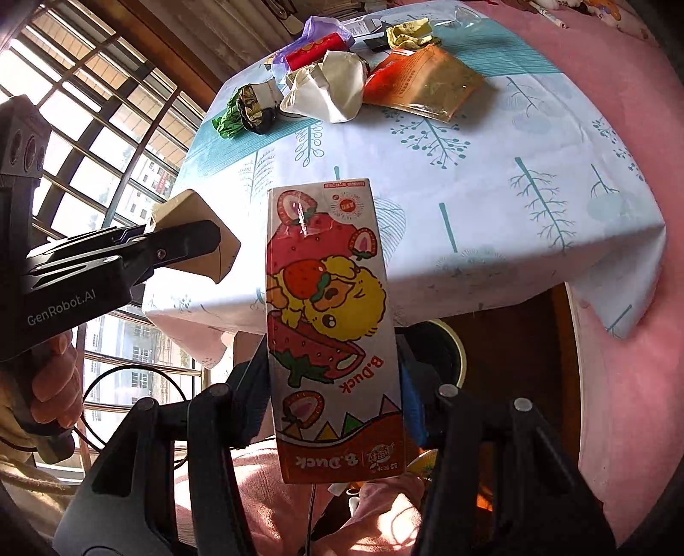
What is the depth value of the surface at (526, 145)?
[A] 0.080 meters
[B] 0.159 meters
[B]
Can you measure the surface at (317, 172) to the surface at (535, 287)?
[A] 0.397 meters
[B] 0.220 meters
[B]
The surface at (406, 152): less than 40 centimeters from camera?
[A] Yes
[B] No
[A]
